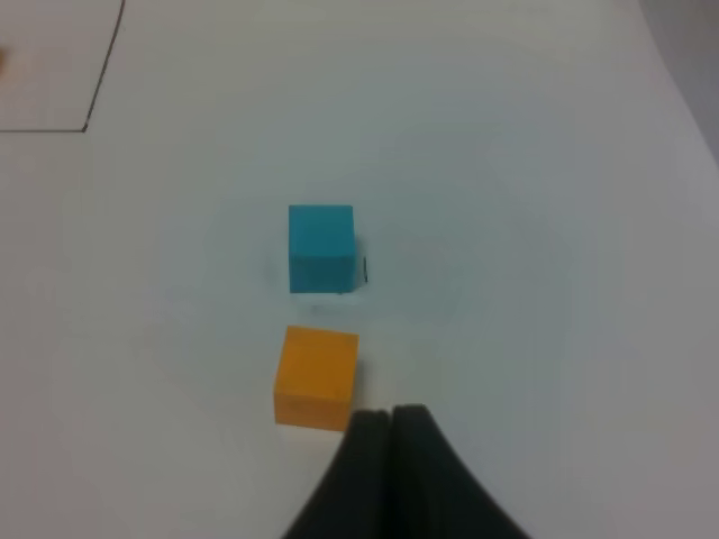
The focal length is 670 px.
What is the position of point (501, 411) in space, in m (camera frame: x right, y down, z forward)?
(0.084, 0.080, 0.392)

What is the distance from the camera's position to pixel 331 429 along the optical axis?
0.38 metres

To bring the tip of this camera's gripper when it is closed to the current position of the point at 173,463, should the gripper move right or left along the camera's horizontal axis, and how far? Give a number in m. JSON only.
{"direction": "left", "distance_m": 0.102}

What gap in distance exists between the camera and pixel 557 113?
555 mm

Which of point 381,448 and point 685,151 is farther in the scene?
point 685,151

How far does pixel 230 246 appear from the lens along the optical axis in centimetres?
45.3

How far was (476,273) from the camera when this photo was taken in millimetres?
452

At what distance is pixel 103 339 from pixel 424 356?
19.2 cm

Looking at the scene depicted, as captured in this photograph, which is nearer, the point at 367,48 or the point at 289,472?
the point at 289,472

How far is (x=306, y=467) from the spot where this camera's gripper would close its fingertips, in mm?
259

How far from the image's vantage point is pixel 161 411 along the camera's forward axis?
0.38 m

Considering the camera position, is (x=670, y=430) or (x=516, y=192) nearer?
(x=670, y=430)

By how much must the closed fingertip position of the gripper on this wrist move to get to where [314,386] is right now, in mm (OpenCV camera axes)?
(-27, 28, 232)

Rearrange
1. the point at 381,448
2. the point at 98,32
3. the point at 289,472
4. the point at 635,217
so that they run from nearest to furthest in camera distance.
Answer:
the point at 381,448 < the point at 289,472 < the point at 635,217 < the point at 98,32

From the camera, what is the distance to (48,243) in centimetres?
44.4

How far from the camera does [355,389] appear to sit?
39.7 cm

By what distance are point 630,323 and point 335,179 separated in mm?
225

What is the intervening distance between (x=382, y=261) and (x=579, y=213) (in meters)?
0.15

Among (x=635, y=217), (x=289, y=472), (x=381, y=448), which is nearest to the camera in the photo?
(x=381, y=448)

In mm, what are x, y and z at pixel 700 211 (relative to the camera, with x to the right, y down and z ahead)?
(249, -45, 496)

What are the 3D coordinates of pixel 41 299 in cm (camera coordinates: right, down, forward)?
(-19.4, 1.6, 41.8)

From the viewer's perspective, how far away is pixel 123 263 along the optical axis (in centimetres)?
43.9

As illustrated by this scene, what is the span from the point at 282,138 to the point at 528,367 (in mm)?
252

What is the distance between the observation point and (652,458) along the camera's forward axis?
0.38 meters

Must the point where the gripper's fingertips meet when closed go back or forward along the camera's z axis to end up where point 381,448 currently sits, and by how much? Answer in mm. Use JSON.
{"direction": "back", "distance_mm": 20}

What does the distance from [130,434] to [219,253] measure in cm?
13.2

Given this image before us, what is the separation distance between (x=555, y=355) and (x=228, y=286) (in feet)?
0.69
